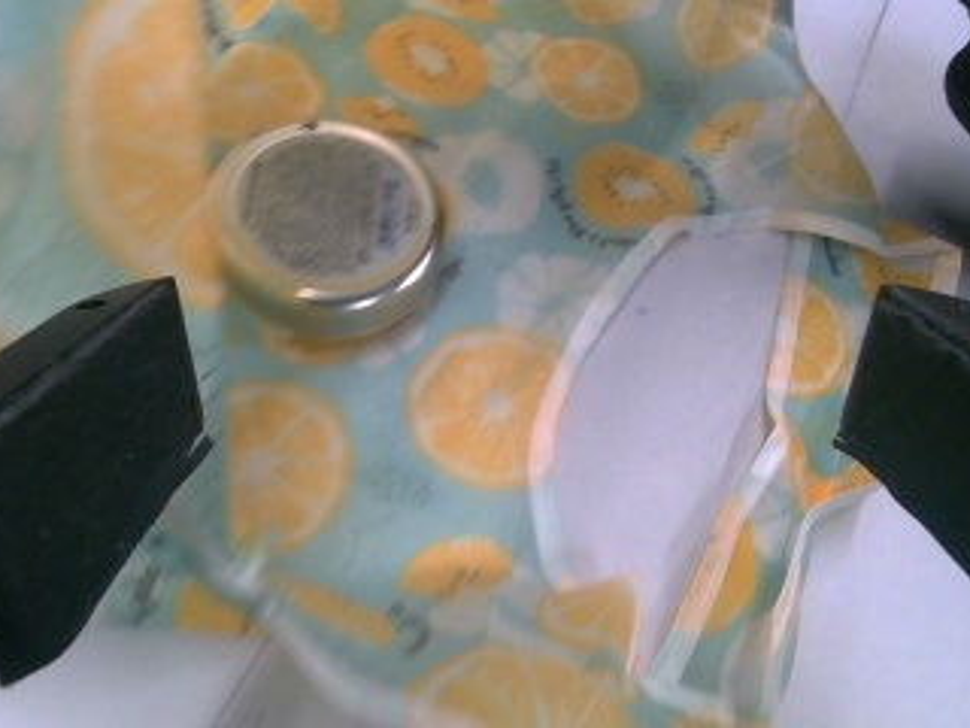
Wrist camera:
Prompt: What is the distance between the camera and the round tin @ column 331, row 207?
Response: About 190 millimetres.

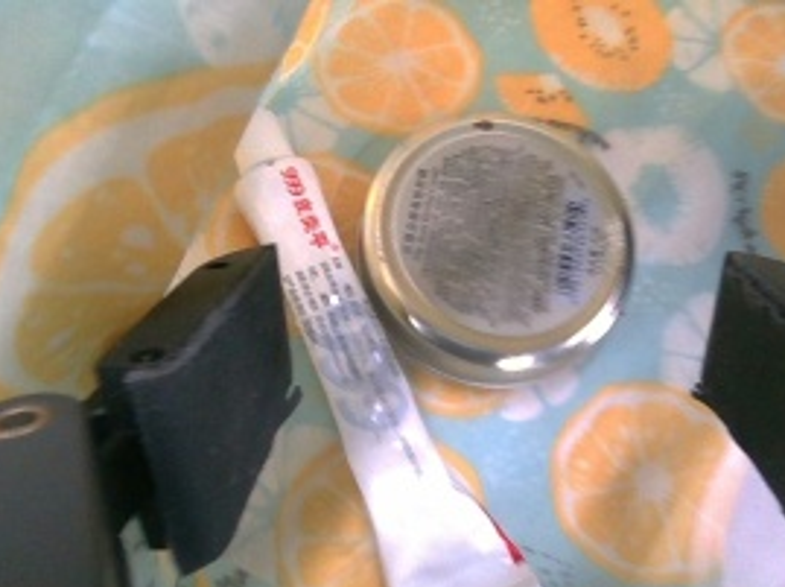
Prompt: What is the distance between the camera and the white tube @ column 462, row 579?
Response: About 142 millimetres.

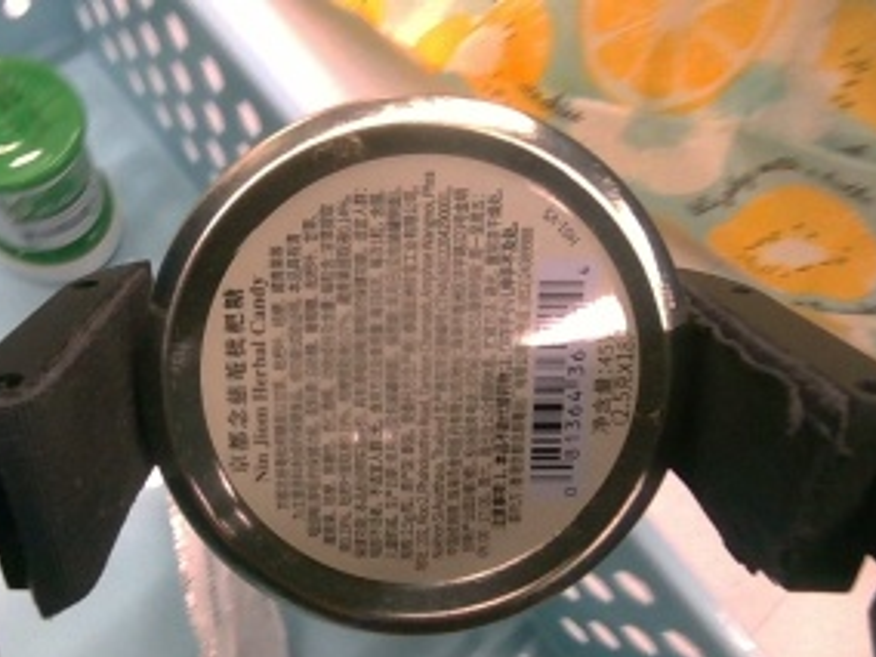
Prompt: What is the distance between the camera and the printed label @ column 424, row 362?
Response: About 76 millimetres.

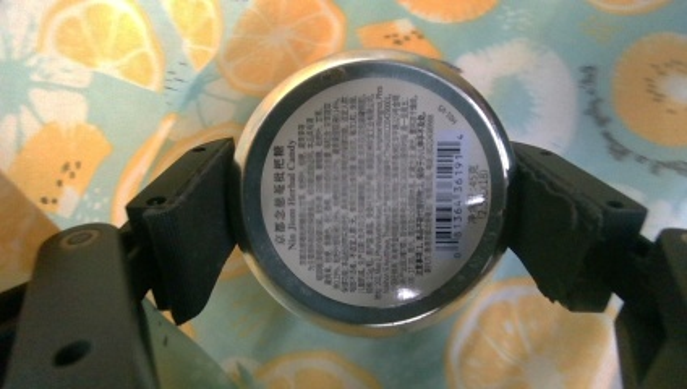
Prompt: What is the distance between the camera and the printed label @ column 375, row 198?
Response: About 76 millimetres.

